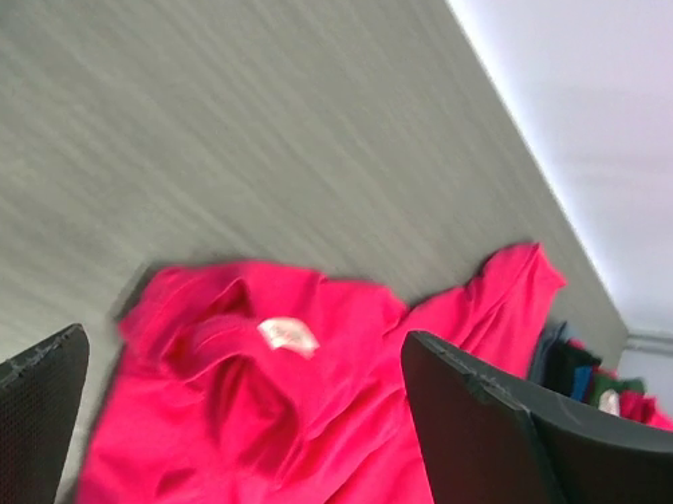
[request] Does the end effector need a leftward or rightward shift to align with the small white label at (282, 331)?
[1] left
[2] right
[reply] [2] right
